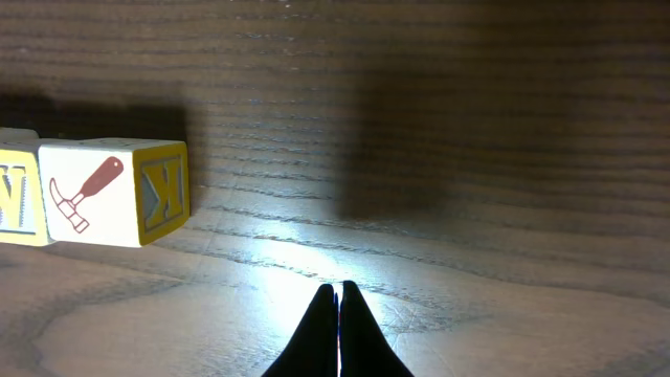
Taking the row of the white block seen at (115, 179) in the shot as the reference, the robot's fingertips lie below it.
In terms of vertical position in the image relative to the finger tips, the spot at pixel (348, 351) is further down.
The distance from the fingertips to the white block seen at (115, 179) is 3 inches.
